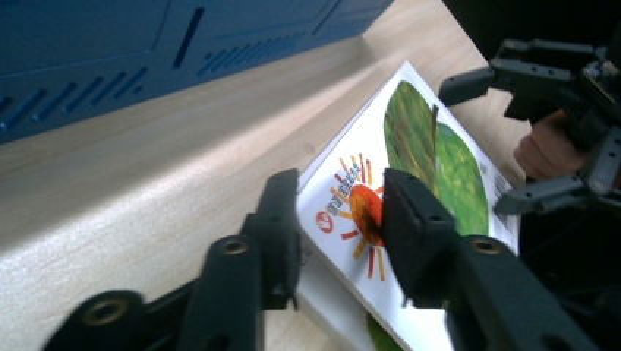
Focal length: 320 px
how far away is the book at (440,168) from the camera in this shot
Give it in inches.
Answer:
Close to 7.2 in.
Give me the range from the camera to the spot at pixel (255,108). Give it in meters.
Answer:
0.140 m or so.
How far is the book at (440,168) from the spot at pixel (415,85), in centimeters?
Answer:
Around 6.6 cm.
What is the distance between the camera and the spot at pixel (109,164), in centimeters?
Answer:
It's roughly 9.6 cm from the lens.
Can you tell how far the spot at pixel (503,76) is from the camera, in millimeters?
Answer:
The camera is 222 mm from the spot at pixel (503,76).
